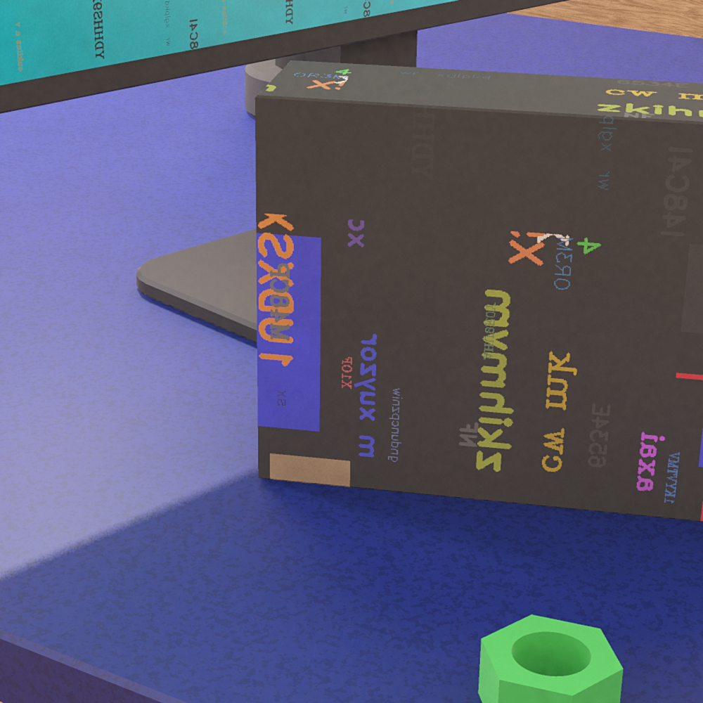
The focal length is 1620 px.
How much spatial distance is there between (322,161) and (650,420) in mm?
155

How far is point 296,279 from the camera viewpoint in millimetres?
605

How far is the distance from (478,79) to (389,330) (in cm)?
10.0

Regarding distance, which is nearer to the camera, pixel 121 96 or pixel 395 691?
pixel 395 691

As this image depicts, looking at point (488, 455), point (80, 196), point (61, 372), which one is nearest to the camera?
point (488, 455)

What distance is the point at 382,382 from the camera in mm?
615

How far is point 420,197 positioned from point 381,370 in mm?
71

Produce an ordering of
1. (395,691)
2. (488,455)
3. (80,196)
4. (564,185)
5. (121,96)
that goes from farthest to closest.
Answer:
1. (121,96)
2. (80,196)
3. (488,455)
4. (564,185)
5. (395,691)

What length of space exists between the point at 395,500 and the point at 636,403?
10.0 centimetres

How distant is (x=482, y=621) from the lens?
54.8 centimetres

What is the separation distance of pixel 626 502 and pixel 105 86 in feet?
0.912

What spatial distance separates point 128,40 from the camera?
27.00 inches

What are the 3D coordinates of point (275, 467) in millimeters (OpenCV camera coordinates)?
(-30, 46, 638)

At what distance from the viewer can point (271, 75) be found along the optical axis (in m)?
1.121

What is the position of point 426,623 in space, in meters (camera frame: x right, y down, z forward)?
(0.025, 0.092, 0.547)

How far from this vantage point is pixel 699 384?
593mm

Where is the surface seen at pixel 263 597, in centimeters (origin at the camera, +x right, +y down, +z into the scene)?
(-3.1, 8.5, 56.1)

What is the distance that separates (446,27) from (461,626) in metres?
0.979

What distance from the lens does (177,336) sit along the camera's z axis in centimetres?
77.6

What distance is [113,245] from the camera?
2.935 feet

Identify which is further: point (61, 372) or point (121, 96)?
point (121, 96)

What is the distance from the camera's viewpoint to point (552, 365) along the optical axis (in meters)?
0.600
